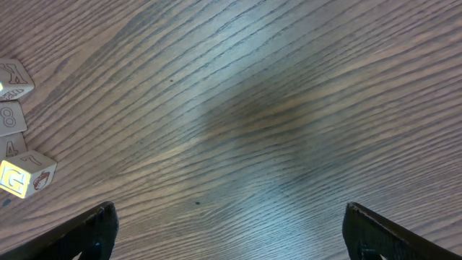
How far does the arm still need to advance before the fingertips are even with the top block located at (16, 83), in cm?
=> 13.3 centimetres
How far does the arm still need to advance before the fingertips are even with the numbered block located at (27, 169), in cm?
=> 10.7 centimetres
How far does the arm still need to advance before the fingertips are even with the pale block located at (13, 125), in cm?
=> 13.1 centimetres
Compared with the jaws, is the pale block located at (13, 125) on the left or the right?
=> Left
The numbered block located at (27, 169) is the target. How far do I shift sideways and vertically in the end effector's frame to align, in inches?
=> Left 7.4 inches, down 2.1 inches
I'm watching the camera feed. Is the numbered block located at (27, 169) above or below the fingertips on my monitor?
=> Above
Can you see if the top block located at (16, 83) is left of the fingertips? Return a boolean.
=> True
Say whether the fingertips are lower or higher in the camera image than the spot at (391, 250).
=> Higher
